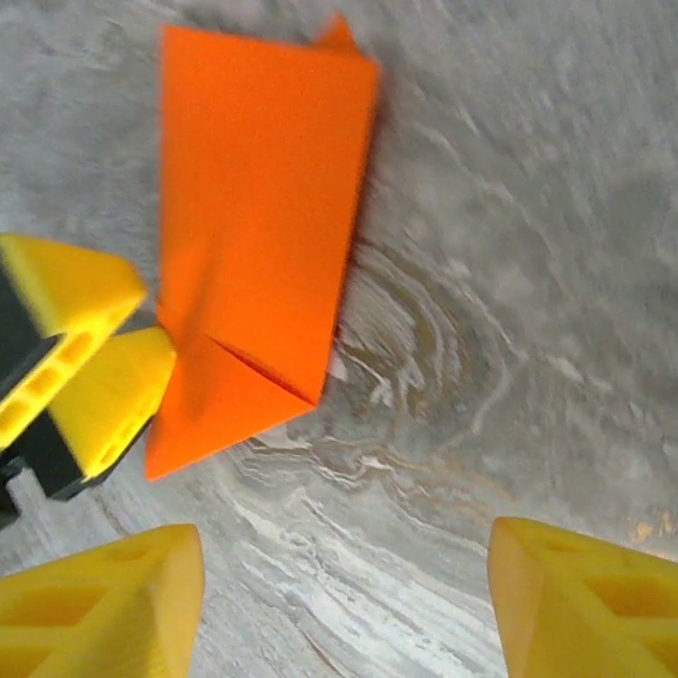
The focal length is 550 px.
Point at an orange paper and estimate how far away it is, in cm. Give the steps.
Position in the image: (269, 120)
Edge pixels: (256, 432), (271, 43)
Span in the image = √((271 − 256)² + (432 − 43)²) = 389 px
Real span ≈ 12.6 cm
Depth = focal length × real span ÷ span in the image = 550 × 12.6 ÷ 389 = 17.8 cm
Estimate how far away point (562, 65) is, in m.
0.109
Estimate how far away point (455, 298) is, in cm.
13.5
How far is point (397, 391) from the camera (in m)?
0.153
